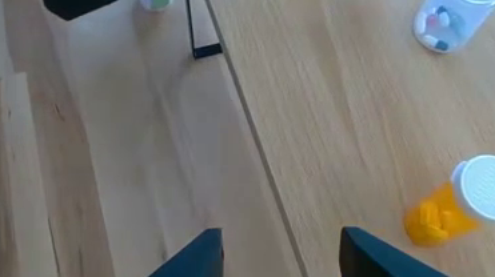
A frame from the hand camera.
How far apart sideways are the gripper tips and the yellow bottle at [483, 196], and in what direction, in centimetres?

7.8 centimetres right.

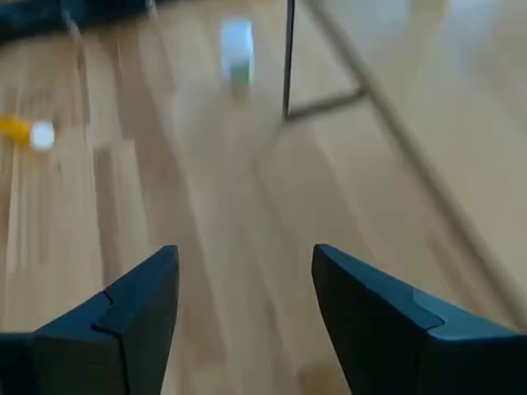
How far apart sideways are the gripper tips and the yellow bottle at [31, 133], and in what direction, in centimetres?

20.5 centimetres left.

